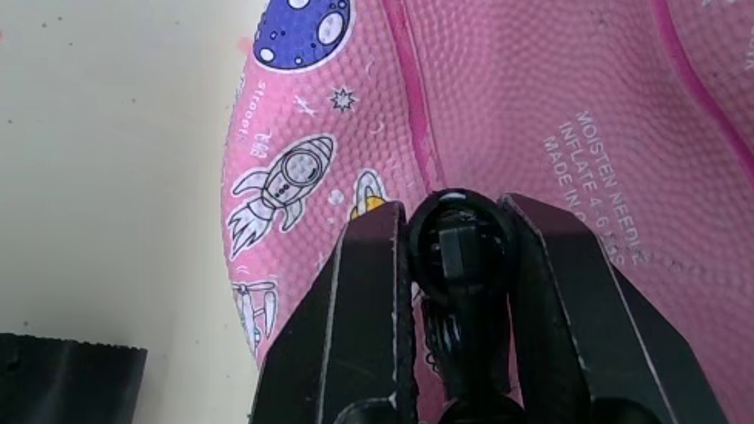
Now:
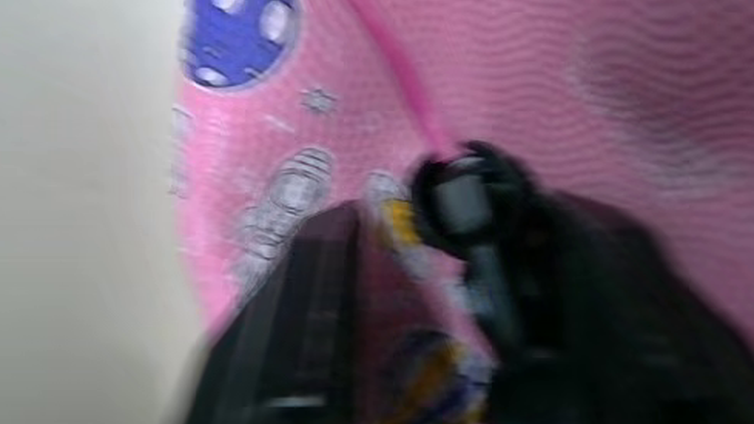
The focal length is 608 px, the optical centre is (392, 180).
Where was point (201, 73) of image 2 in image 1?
[262, 52]
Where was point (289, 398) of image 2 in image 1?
on the gripper
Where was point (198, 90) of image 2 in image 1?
[256, 65]
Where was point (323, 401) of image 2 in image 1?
on the gripper
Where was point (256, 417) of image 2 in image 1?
on the gripper
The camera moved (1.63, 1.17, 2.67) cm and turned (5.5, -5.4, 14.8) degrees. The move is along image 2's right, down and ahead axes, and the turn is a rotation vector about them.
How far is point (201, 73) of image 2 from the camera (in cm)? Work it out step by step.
Match in image 1: (262, 52)
Lens distortion: small
Without the rotation = (262, 52) rotated by (-5.5, 5.4, -14.8) degrees = (302, 142)
Disparity in x = 302 - 201 = 101 px
Pixels from centre = 302 - 392 = -90 px
Depth = (focal length × move right - pixels from centre × move ahead) / disparity = (608 × 1.63 - (-90) × 2.67) / 101 = (991.04 - (-240.3)) / 101 = 1231.34 / 101 = 12.2 cm
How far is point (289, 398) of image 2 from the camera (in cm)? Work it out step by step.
Match in image 1: it moves with the camera, so can't triangulate
Depth by eye ≈ 6.1 cm
